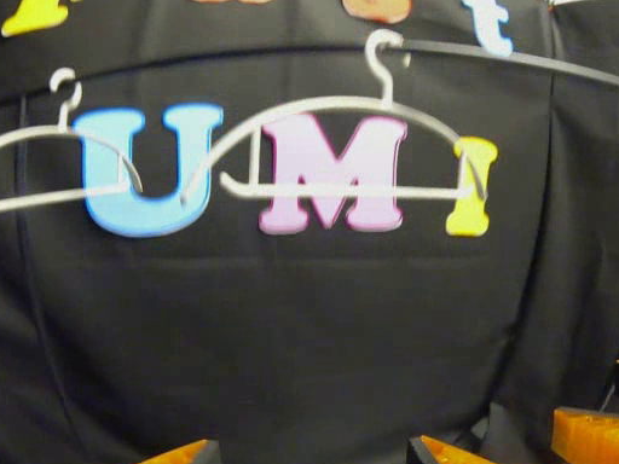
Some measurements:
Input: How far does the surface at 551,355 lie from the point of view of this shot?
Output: 85.5 cm
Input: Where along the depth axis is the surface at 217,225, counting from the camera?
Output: 81.2 cm
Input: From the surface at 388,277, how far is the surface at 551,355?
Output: 53.7 cm
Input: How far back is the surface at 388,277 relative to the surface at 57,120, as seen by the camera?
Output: 21.8 cm
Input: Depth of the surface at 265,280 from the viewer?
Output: 84.5 cm
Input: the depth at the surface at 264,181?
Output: 84.9 cm
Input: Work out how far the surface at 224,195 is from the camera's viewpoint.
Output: 81.2 cm
